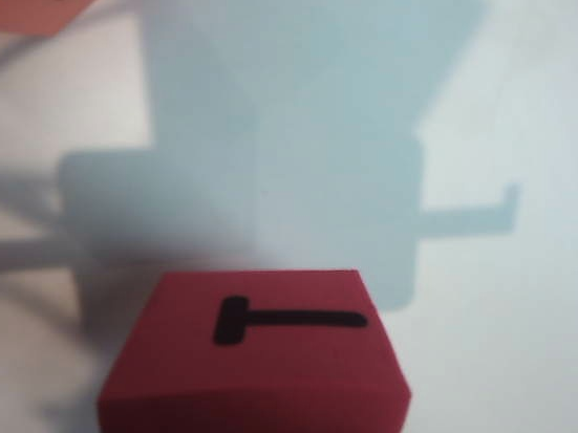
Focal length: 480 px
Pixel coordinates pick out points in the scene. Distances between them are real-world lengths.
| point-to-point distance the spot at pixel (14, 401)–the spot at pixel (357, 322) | 0.137 metres |
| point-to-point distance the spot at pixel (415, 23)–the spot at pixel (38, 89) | 0.114 metres |
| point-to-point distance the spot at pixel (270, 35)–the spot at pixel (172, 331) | 0.092 metres |
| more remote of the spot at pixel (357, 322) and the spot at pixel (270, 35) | the spot at pixel (270, 35) |
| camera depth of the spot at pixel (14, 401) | 0.170 metres |
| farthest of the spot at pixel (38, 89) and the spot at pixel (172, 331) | the spot at pixel (38, 89) |
